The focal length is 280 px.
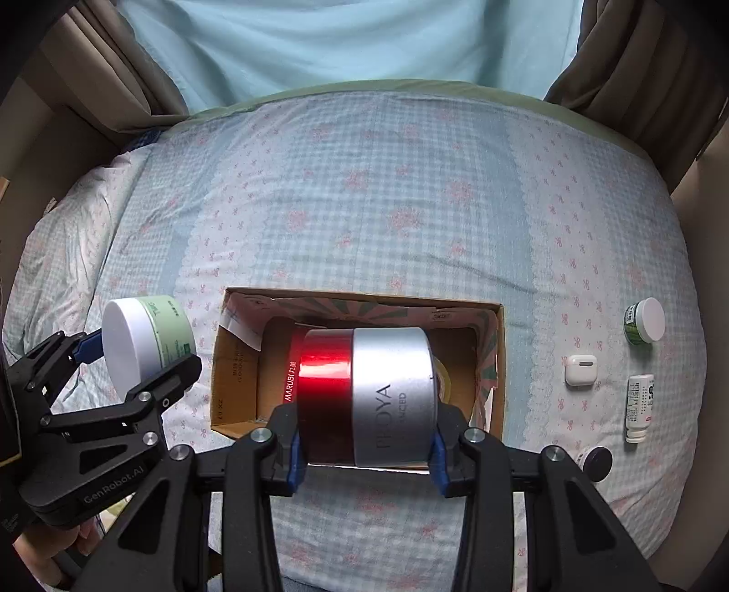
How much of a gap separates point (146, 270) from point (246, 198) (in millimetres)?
286

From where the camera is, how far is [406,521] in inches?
11.58

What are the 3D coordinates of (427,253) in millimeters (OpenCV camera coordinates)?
(88, -80, 376)

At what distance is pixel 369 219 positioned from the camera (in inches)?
15.87

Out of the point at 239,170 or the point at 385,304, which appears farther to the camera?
the point at 239,170

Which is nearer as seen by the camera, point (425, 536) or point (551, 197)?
point (425, 536)

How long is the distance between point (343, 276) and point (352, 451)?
1.066 ft

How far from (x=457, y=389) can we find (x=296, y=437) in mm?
293

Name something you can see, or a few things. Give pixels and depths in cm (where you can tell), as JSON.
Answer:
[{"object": "red MARUBI pack", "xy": [292, 383]}, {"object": "white pill bottle", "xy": [639, 408]}, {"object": "small black-capped jar", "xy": [596, 462]}, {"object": "white earbud case", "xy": [580, 370], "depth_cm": 29.1}, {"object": "box", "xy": [498, 364], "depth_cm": 24.7}]

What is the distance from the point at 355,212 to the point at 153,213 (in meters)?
0.516

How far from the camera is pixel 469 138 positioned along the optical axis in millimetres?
413

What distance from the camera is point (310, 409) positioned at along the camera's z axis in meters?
0.078

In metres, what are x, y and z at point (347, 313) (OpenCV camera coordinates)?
(-0.020, 0.003, 0.336)

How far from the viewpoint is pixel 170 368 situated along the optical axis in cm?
12.1

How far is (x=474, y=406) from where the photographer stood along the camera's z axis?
1.019 feet

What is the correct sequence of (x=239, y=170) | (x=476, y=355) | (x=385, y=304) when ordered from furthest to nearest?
1. (x=239, y=170)
2. (x=476, y=355)
3. (x=385, y=304)

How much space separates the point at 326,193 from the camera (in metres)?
0.427

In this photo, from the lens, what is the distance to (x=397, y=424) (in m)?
0.076
